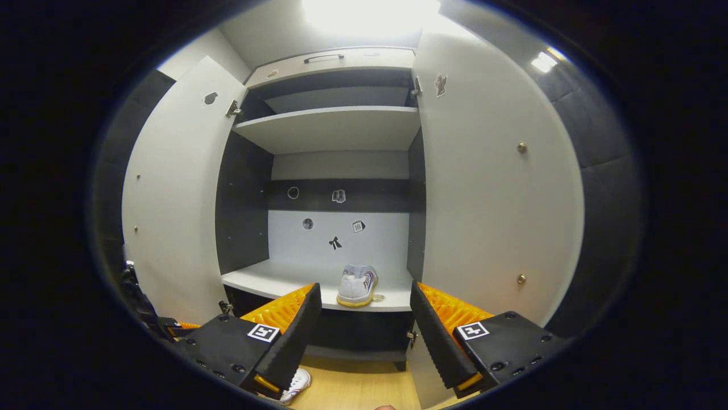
**Question:** Tell me the distance from the viewpoint to point [349, 133].
a. 0.716 m b. 0.468 m
**Answer:** b

**Question:** What is the distance between point [377, 115] and point [496, 270], measured point to point?
a. 0.137 m b. 0.400 m c. 0.280 m d. 0.196 m
**Answer:** b

**Question:** At what distance from the camera does point [357, 227] appear?
a. 0.374 m b. 1.606 m c. 0.608 m d. 0.988 m
**Answer:** c

**Question:** Estimate the camera's range to point [310, 174].
a. 0.621 m b. 0.351 m
**Answer:** a

**Question:** Seen from the camera, which is farther off, point [496, 270] or point [377, 115]?
a. point [496, 270] b. point [377, 115]
**Answer:** b

**Question:** From the camera, how far is point [450, 126]?
a. 0.200 m b. 0.096 m
**Answer:** a

**Question:** Report the point-to-point distance between point [310, 174] and point [450, 126].
a. 0.312 m b. 0.523 m c. 0.186 m
**Answer:** b

